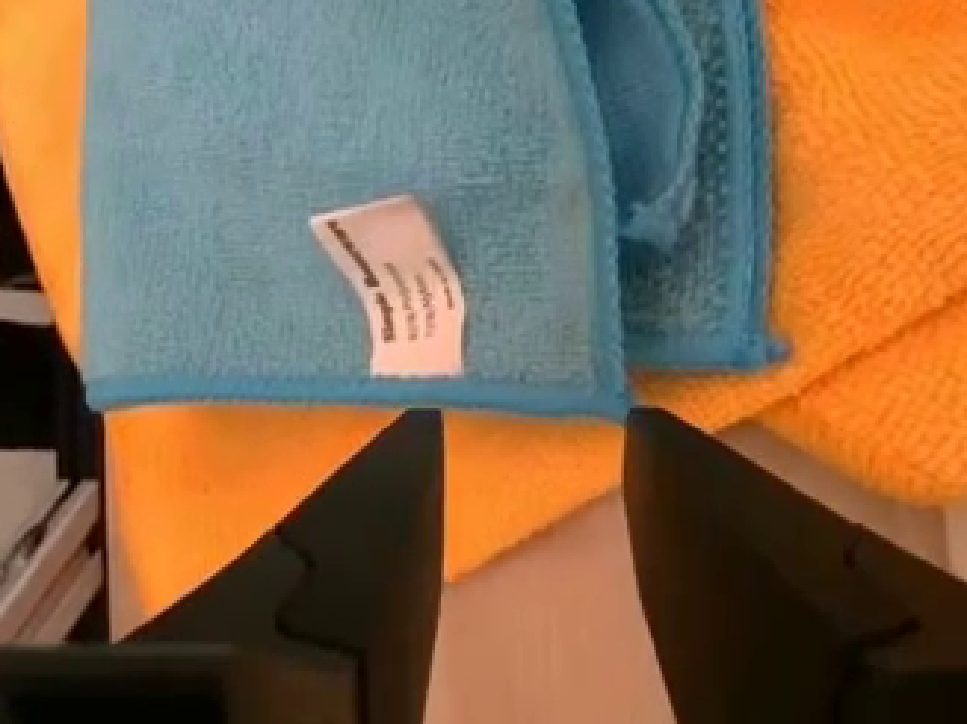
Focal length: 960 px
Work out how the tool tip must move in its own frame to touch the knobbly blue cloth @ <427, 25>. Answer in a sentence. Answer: To land the fingertips on the knobbly blue cloth @ <427, 25>, translate the gripper 1.5 cm left, 3.9 cm up and 7.1 cm forward.
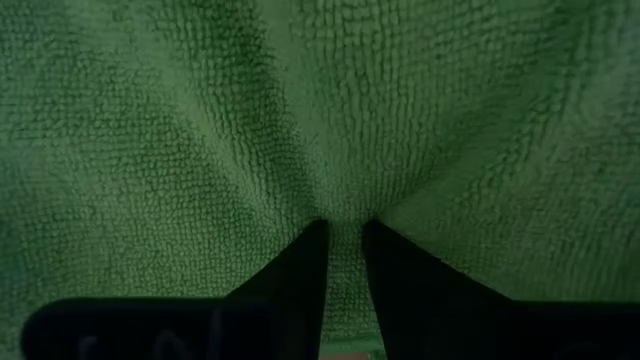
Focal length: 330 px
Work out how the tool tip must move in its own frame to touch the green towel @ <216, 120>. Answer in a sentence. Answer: To land the fingertips on the green towel, translate the gripper 3.9 cm left, 4.1 cm up and 0.7 cm back.
